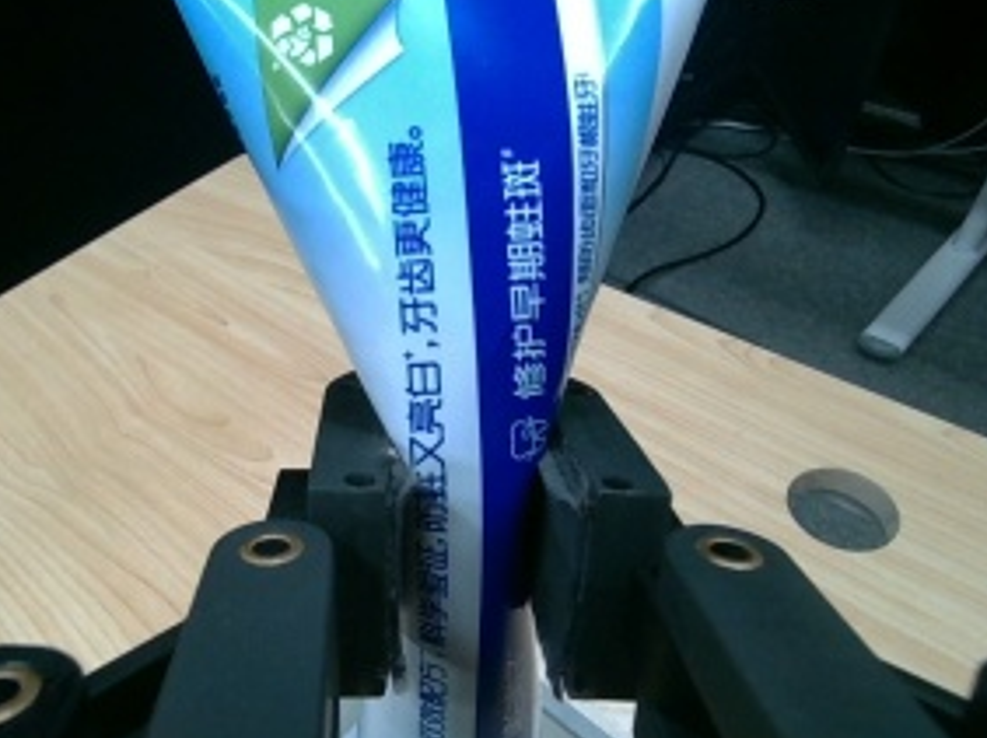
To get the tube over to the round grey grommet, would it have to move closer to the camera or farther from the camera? farther
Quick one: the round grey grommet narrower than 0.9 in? nope
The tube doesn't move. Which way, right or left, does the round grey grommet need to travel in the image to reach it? left
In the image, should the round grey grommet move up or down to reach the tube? up
